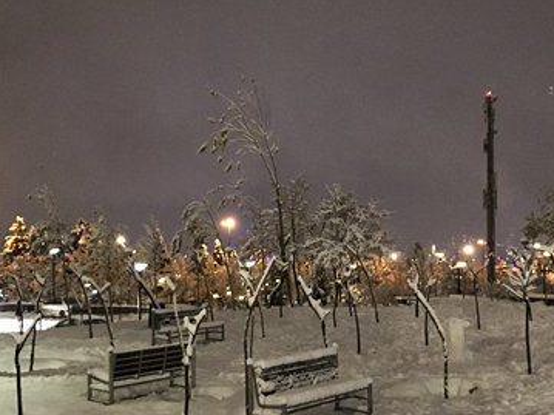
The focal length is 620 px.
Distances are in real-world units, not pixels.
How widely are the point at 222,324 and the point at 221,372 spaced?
4.52m

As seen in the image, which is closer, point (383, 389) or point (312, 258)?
point (383, 389)

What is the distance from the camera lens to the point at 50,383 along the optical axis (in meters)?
12.5

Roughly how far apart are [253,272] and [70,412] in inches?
1065

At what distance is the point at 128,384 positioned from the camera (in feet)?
35.6

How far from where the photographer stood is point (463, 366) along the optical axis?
13.6 m

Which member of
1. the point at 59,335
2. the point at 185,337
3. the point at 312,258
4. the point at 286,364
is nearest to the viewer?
the point at 286,364

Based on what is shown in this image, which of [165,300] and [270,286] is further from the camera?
[165,300]

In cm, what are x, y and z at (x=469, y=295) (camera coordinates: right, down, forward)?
(925, 424, 2970)

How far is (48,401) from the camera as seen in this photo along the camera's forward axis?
10.8 meters

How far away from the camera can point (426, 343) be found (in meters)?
16.4

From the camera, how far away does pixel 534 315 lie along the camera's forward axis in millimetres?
19839

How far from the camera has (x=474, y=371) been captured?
13.1 m

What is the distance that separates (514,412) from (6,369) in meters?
10.8

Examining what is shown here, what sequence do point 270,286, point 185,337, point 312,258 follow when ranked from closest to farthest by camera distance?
1. point 185,337
2. point 270,286
3. point 312,258

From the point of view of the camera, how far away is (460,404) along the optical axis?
1051 centimetres

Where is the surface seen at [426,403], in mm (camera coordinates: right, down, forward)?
(2592, 3402, 10696)

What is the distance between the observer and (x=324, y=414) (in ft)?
33.5

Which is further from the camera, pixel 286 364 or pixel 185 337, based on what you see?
pixel 185 337

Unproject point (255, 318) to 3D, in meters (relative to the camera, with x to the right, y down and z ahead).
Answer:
(-0.74, 3.83, 21.24)

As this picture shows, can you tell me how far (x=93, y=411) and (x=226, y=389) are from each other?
2737 millimetres

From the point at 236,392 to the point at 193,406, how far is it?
4.35 ft

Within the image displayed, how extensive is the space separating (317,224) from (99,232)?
1679 cm
